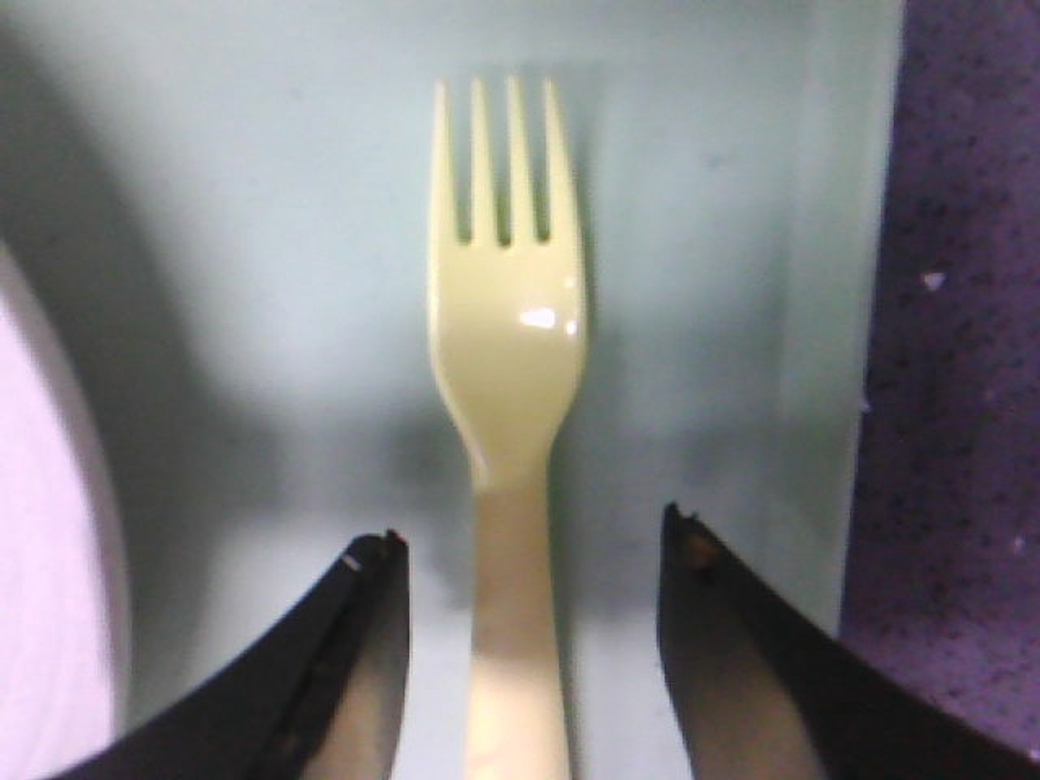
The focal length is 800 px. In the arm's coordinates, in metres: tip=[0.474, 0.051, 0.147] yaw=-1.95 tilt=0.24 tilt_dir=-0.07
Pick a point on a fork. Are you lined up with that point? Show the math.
Fork: pixel (507, 299)
Spot straight below the gripper: (542, 542)
Error right in the picture ≈ -0.005 m
Error up in the picture ≈ 0.041 m
Picture right, in the arm's axes = (cos(yaw), sin(yaw)) = (cos(-1.95), sin(-1.95)) = (-0.370, -0.929)
Picture up, in the arm's axes = (-sin(yaw), cos(yaw)) = (0.929, -0.370)
Move = error right × picture right + error up × picture up = -0.005 × (-0.370, -0.929) + 0.041 × (0.929, -0.370) = (0.040, -0.011) m
Target = tip + move = (0.474, 0.051) + (0.040, -0.011) = (0.514, 0.040) m
Distance to move = √(0.040² + (-0.011)²) = 0.041 m
Lined up (within 0.02 m)? 0.041 ≥ 0.02, so no
